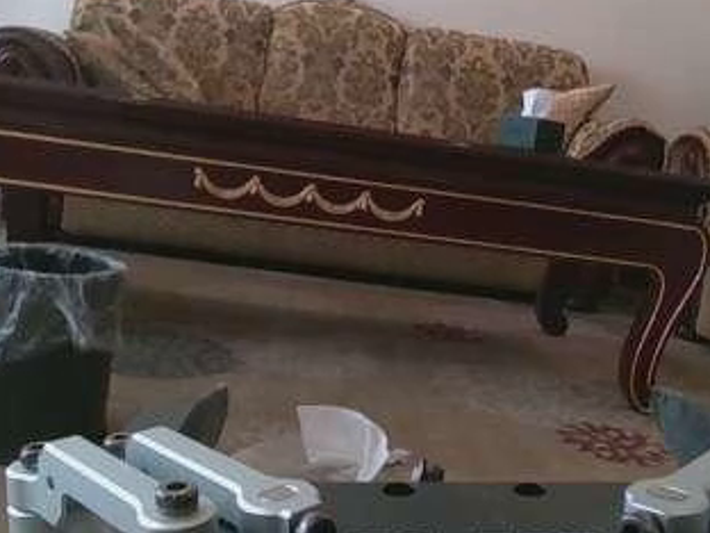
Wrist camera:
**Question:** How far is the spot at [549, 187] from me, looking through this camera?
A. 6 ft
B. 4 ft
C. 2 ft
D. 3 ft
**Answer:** A. 6 ft

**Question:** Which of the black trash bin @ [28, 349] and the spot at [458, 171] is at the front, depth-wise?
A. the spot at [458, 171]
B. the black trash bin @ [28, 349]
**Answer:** B. the black trash bin @ [28, 349]

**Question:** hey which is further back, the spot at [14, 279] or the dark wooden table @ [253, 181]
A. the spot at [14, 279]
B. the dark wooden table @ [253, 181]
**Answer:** B. the dark wooden table @ [253, 181]

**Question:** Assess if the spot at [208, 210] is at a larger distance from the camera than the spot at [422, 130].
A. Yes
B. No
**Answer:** B. No

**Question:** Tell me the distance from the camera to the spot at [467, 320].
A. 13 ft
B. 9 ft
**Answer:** B. 9 ft

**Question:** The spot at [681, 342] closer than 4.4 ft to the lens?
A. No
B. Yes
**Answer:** A. No

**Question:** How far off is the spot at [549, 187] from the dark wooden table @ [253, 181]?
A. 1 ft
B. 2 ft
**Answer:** B. 2 ft

